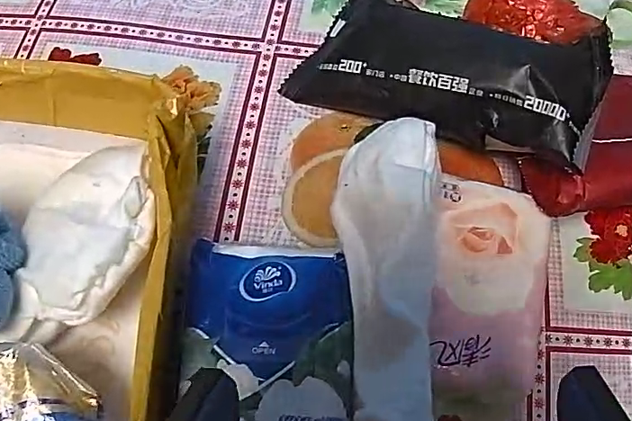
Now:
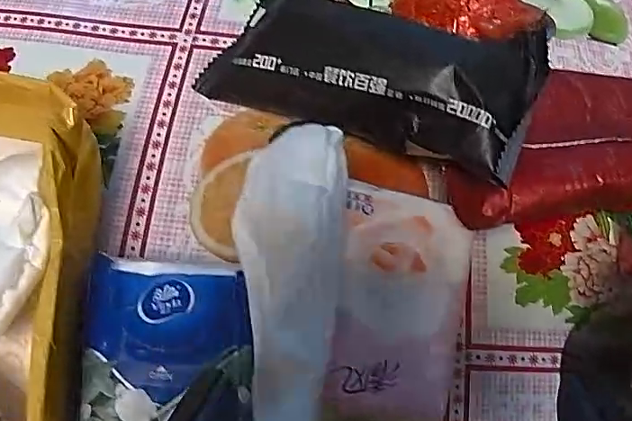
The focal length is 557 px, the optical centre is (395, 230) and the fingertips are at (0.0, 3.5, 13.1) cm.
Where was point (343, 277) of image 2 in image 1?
[437, 257]
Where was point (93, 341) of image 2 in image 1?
[194, 319]
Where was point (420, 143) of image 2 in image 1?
[500, 137]
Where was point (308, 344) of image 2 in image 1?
[407, 319]
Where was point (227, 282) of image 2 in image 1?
[326, 264]
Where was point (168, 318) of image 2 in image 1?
[270, 297]
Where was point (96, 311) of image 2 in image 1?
[197, 292]
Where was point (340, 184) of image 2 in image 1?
[436, 170]
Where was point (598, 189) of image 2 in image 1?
out of view
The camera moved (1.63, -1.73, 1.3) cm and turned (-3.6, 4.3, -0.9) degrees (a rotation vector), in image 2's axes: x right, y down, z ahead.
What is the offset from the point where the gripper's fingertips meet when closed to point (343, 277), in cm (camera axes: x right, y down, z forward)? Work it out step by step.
In image 1: (437, 257)
Lens distortion: small
Corrected for the turn = (437, 257) rotated by (3.6, -4.3, 0.9) degrees = (395, 222)
Shift in y = 222 - 277 = -55 px
Pixels from centre = 222 - 230 = -8 px
Depth = (focal length × move down - pixels from centre × move ahead) / shift = (557 × (-1.73) - (-8) × 1.3) / (-55) = (-963.61 - (-10.4)) / (-55) = -953.21 / (-55) = 17.3 cm
Right of the camera = (x - centre x) × depth / focal length = (343 - 395) × 17.3 / 557 = -1.6 cm
Down from the camera = (y - centre y) × depth / focal length = (277 - 230) × 17.3 / 557 = 1.5 cm
From the fingertips = (right, down, depth) - fingertips = (-1.6, 1.5, 17.3) - (0.0, 3.5, 13.1) = (-1.6, -2.0, 4.2) cm
If I closed now, would that point be between the fingertips? no
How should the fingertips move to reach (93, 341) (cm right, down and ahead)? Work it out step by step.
In image 1: (194, 319)
Lens distortion: too large to triangulate
Depth ≈ 15.1 cm
Right of the camera ≈ -9.3 cm
Down from the camera ≈ 3.4 cm
From the fingertips = (right, down, depth) - fingertips = (-9.3, 3.4, 15.1) - (0.0, 3.5, 13.1) = (-9.3, -0.1, 2.0) cm
If I closed now, would that point be between the fingertips? no
